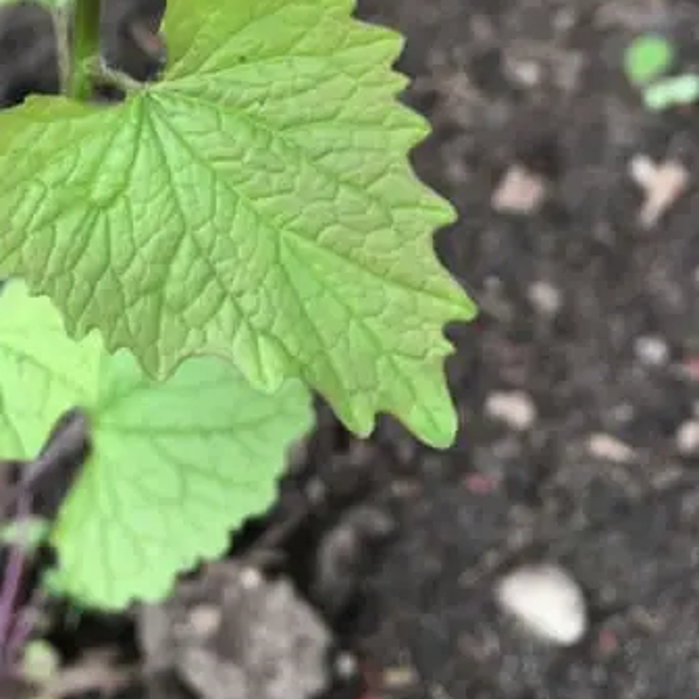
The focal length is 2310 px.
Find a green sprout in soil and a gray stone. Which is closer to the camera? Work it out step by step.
Green sprout in soil: pixel (80, 182), depth ≈ 28.0 cm
Gray stone: pixel (240, 645), depth ≈ 38.8 cm
Compare the depths: 28.0 < 38.8
Answer: green sprout in soil
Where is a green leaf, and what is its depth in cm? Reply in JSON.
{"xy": [242, 202], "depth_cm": 28.1}
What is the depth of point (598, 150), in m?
0.45
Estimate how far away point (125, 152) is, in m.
0.28
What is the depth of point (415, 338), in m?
0.28
